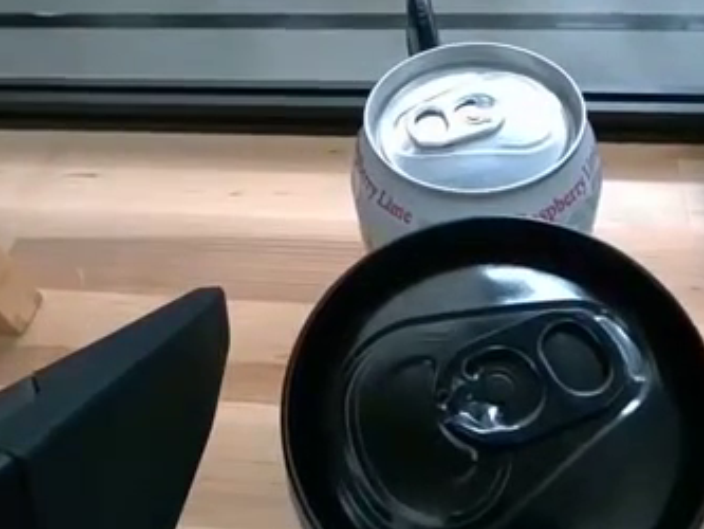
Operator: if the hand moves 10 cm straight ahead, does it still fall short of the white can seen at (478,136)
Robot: No
